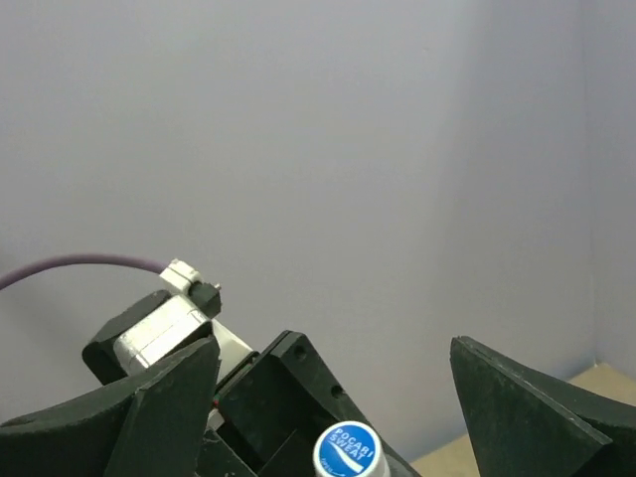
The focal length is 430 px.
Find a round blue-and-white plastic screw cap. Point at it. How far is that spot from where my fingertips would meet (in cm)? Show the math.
Where the fingertips would meet: pixel (334, 349), depth ≈ 14.6 cm
Round blue-and-white plastic screw cap: pixel (350, 456), depth ≈ 18.3 cm
Ahead = object depth − fingertip depth = 18.3 − 14.6 = 3.7 cm
Right of the fingertips ≈ 0.6 cm
Down from the fingertips ≈ 5.5 cm
Total distance = √(ahead² + right² + down²) = √(3.7² + 0.6² + 5.5²) = 6.7 cm
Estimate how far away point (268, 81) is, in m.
0.598
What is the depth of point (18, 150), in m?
0.528
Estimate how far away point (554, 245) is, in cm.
81.9
